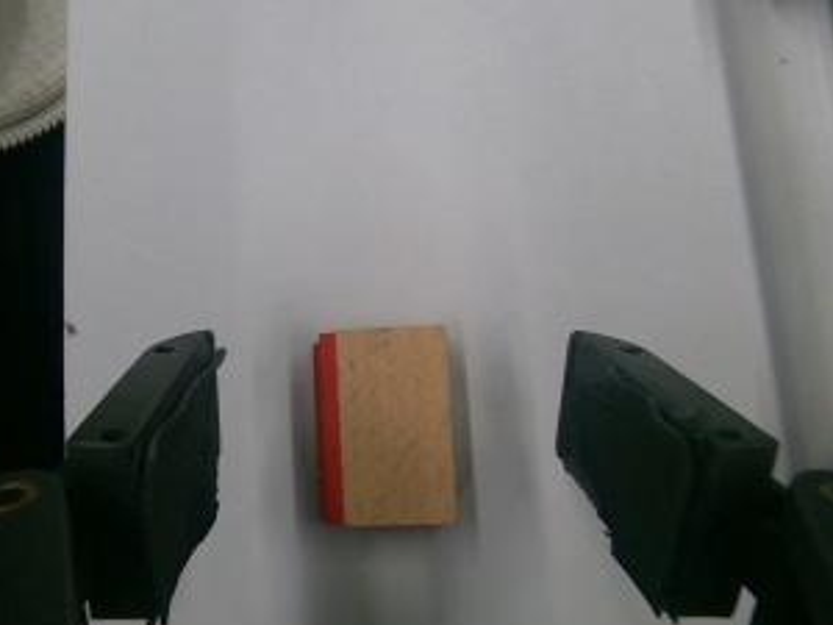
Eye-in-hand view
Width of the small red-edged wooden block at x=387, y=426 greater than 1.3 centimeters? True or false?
true
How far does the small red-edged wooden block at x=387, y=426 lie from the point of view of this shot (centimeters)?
10.8 centimeters
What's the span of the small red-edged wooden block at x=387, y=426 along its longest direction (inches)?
1.4 inches
